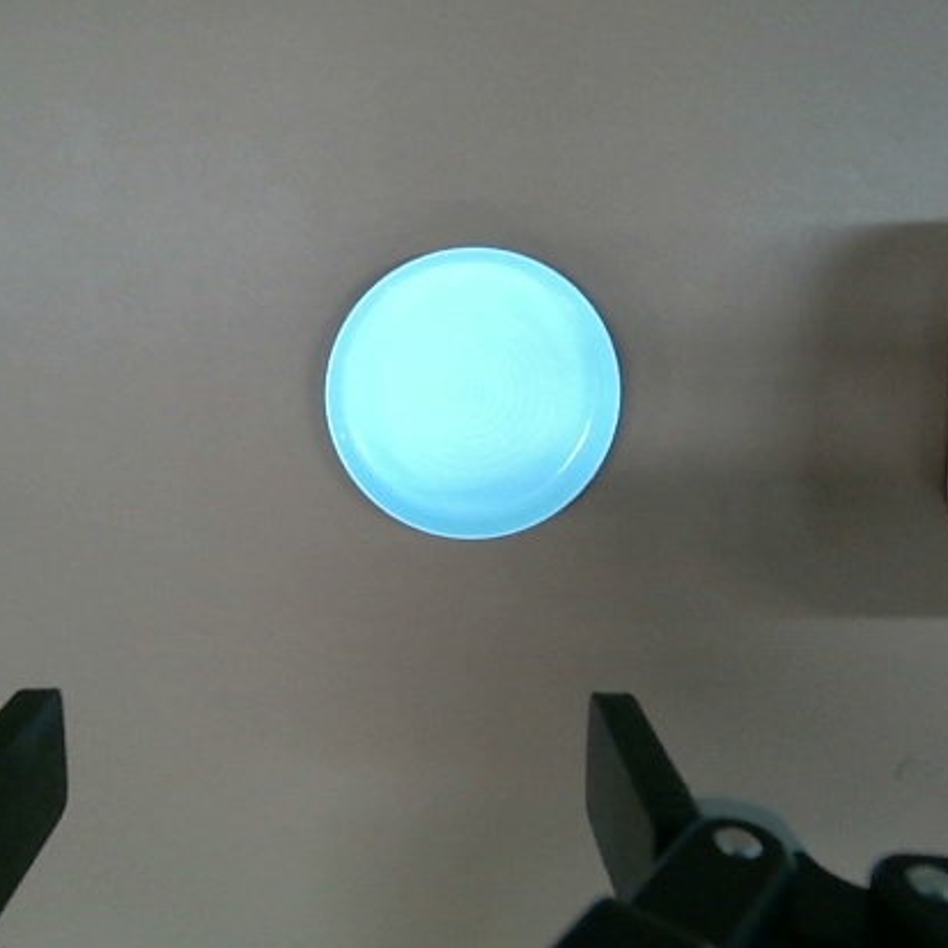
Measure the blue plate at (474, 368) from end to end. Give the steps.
Actual size ≈ 18.7 cm
Endpoints: (327, 393), (620, 393)
Apparent size = 620 - 327 = 293 px
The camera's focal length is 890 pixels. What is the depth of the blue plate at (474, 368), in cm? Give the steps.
Distance = focal length × actual size / apparent size = 890 × 18.7 / 293 = 56.8 cm
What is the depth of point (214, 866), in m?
0.638
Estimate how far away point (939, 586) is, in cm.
58.7
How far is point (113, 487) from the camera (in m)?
0.602
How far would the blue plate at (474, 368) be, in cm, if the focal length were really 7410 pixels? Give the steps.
Distance = focal length × actual size / apparent size = 7410 × 18.7 / 293 = 472.9 cm
